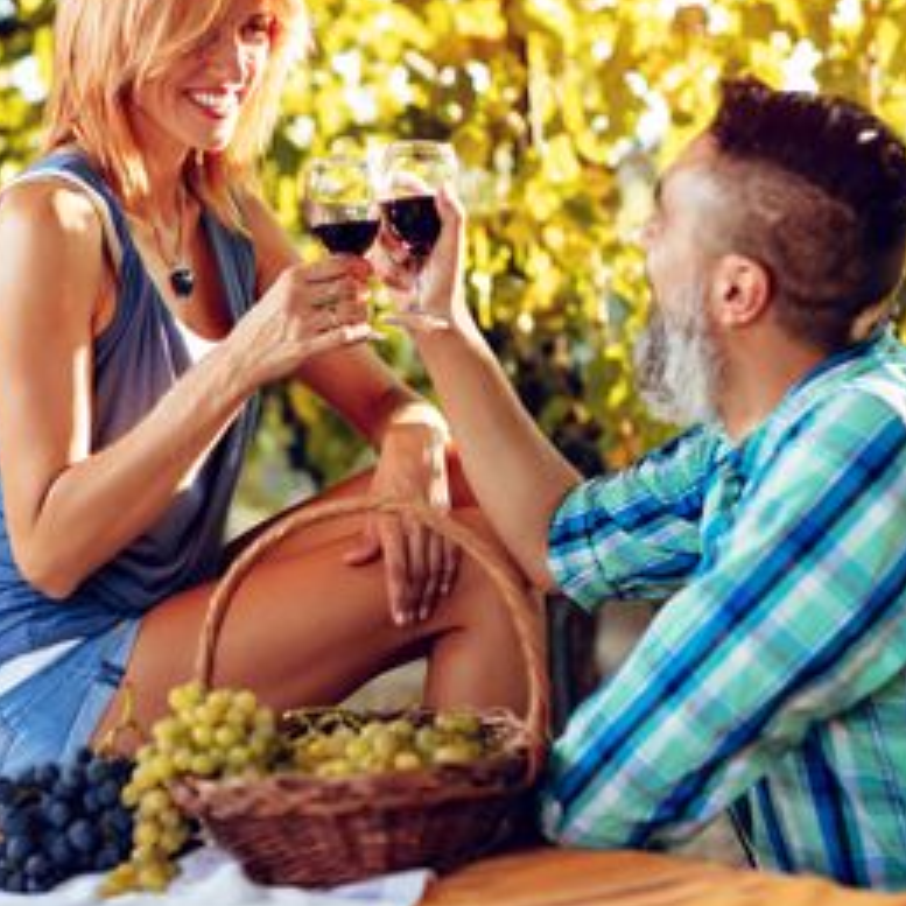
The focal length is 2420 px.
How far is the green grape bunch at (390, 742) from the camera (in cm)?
222.1
